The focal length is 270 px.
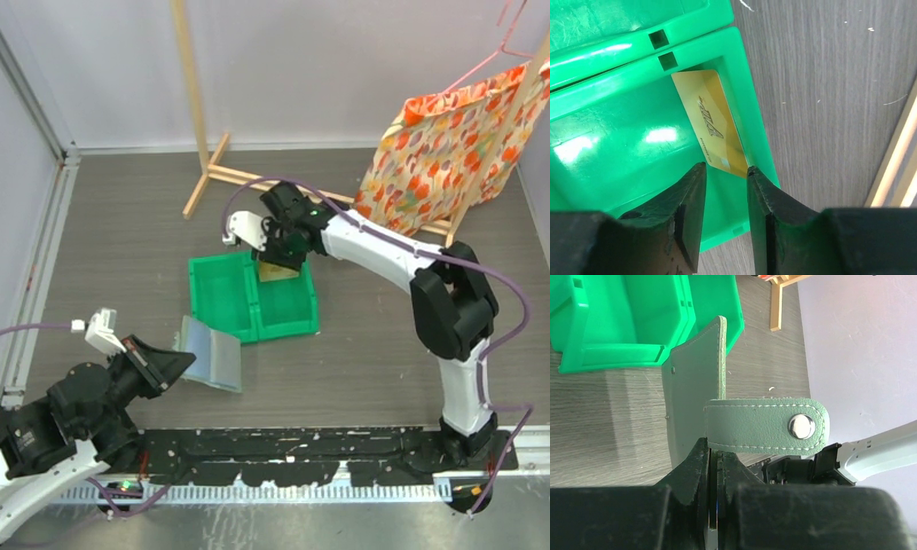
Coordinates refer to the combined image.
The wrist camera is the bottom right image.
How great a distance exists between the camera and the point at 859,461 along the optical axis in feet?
1.583

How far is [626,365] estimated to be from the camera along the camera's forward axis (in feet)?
0.882

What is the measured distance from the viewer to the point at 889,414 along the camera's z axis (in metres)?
0.765

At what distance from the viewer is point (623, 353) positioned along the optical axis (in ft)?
0.828

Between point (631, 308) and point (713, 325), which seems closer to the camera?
point (713, 325)

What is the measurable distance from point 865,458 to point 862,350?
43.6cm

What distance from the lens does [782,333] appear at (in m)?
0.713

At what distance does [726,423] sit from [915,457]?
43.2 centimetres

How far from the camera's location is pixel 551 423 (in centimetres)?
22.9

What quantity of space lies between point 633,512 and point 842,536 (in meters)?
0.025

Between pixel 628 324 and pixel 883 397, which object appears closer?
pixel 628 324

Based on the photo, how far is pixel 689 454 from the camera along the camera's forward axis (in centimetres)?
11.3

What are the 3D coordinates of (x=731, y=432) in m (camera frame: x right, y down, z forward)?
(-0.001, 0.008, 0.107)

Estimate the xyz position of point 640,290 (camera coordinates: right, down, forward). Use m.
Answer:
(-0.105, -0.139, 0.293)

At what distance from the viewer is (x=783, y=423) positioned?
0.101 m

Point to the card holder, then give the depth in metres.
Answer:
(696, 388), 0.156 metres

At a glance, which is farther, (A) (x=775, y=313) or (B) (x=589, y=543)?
(A) (x=775, y=313)

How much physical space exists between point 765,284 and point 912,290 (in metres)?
0.397
